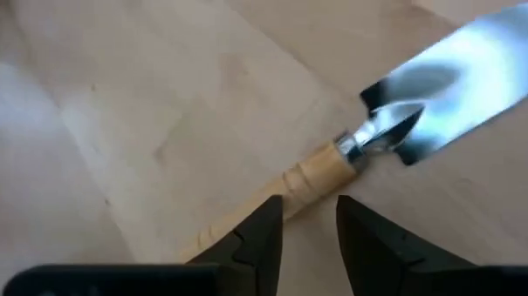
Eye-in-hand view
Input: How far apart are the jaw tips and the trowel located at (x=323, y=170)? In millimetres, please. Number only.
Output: 18
